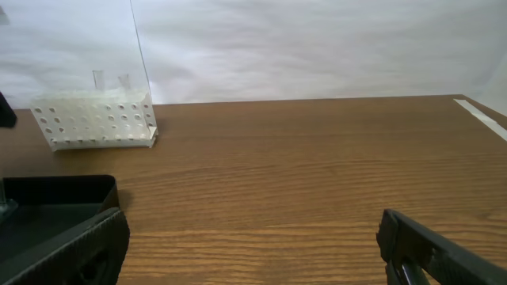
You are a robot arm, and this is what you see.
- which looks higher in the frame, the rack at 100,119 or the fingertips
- The rack at 100,119
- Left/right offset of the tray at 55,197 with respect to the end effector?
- Left: 26.5 centimeters
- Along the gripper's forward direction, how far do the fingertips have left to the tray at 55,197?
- 15.2 centimeters
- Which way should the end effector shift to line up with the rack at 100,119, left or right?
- Left
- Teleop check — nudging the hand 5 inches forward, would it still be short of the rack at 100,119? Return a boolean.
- True
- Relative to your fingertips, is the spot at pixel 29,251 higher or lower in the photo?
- Lower
